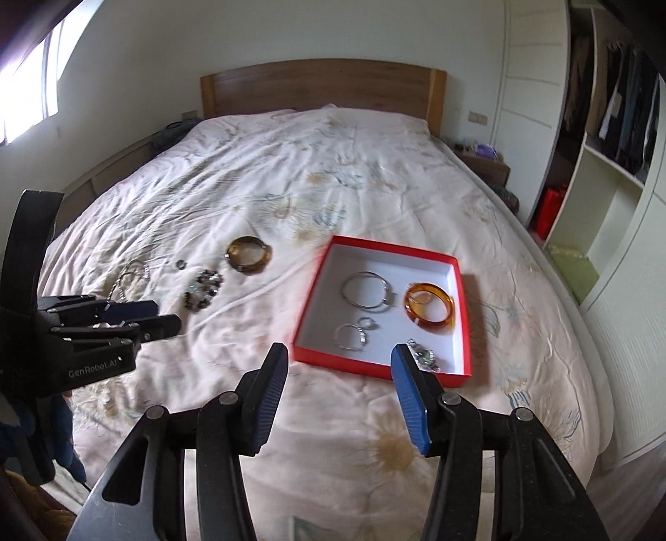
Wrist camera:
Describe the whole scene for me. This is a bedroom with a large bed covered in pale floral fabric, with a wooden headboard against the far wall and an open wardrobe of hanging clothes on the right. Several pieces of jewellery lie on the bed, some of them in a shallow white box with red edges. Black gripper parts are visible in the foreground and on the left.
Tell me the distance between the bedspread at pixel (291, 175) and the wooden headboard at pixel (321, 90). 131.2 centimetres
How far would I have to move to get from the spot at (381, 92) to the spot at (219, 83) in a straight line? 125.4 centimetres
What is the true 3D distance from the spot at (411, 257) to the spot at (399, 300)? 7.9 centimetres
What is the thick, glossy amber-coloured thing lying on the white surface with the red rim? It is a bangle.
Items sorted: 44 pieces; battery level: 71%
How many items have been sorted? 44 pieces
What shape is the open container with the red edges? Roughly square
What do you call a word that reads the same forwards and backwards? A palindrome
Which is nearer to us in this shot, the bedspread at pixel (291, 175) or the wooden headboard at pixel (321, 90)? the bedspread
